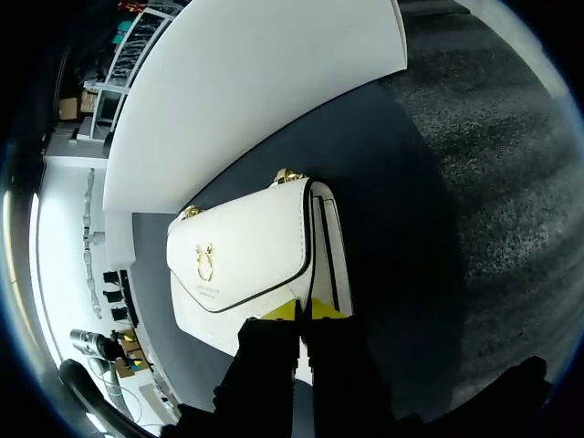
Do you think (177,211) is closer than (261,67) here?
No

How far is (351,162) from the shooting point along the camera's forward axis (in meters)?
0.14

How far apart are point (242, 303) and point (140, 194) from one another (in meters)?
0.22

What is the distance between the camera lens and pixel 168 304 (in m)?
0.35

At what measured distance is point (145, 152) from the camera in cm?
13.5

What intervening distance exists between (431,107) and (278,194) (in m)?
0.14

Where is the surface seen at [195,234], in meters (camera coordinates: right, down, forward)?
(-0.090, 0.007, 0.146)

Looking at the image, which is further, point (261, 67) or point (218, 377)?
point (218, 377)

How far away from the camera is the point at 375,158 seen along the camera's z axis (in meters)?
0.13

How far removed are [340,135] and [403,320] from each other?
154mm

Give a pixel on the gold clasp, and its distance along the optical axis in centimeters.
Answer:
[205, 263], 13.4 centimeters

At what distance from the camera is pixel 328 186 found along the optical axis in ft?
0.49

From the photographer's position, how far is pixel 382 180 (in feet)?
0.42

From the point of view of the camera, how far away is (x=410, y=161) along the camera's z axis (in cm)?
11.7

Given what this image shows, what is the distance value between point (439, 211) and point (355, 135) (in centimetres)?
8.6

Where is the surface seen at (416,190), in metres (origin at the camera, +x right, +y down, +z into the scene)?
(0.080, -0.025, 0.116)

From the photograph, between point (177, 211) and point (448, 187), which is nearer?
point (448, 187)

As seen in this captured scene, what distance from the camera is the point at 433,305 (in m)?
0.11
